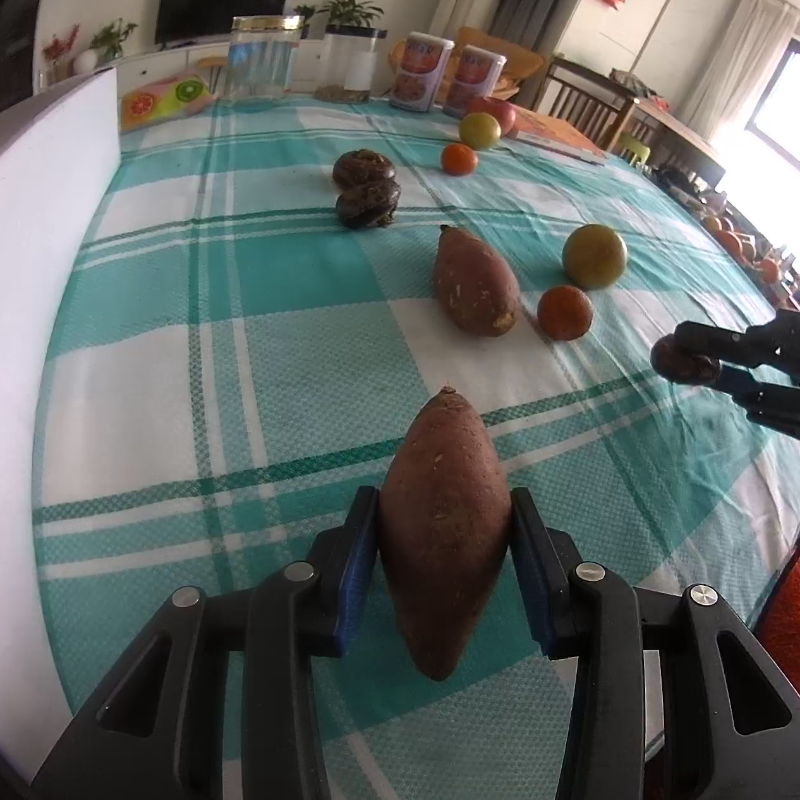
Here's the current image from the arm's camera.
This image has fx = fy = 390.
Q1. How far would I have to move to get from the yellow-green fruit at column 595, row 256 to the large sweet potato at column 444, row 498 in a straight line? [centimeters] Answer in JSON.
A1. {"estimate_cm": 22}

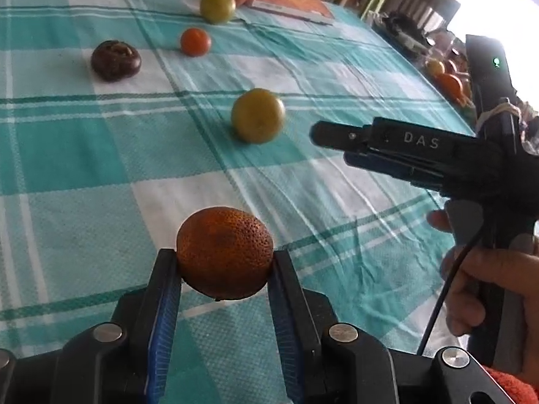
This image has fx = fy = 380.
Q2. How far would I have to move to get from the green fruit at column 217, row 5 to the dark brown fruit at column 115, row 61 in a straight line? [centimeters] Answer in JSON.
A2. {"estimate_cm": 21}

